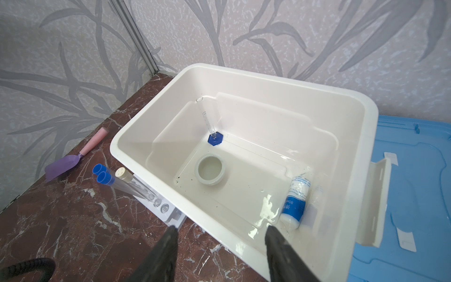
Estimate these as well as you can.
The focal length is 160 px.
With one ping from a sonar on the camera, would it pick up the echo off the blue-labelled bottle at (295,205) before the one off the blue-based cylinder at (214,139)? Yes.
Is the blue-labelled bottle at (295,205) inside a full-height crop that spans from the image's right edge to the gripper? Yes.
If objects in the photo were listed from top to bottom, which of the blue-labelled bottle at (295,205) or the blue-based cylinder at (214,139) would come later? The blue-labelled bottle.
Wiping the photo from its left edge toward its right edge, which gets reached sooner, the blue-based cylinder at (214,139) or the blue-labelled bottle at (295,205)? The blue-based cylinder.
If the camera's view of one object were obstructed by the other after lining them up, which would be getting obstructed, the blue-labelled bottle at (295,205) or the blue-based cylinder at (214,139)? The blue-based cylinder.
